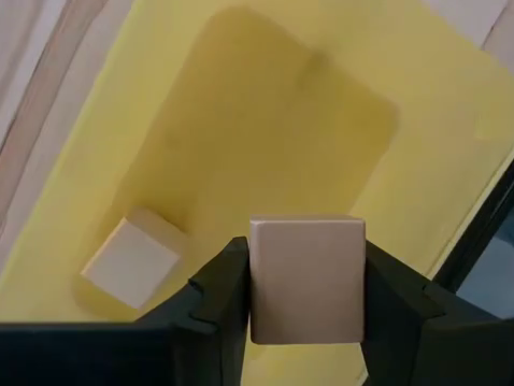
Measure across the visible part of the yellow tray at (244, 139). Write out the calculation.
Physical size: about 23.6 cm
Edge pixels: (59, 160), (510, 160)
Size in the image = 510 - 59 = 451 px
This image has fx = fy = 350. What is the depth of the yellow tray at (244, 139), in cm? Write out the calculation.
Distance = focal length * physical size / size in the image = 350 * 23.6 / 451 = 18.3 cm
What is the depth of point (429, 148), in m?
0.186
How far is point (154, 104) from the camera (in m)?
0.159
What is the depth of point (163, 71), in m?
0.156
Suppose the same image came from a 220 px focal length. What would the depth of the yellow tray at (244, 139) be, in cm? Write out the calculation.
Distance = focal length * physical size / size in the image = 220 * 23.6 / 451 = 11.5 cm
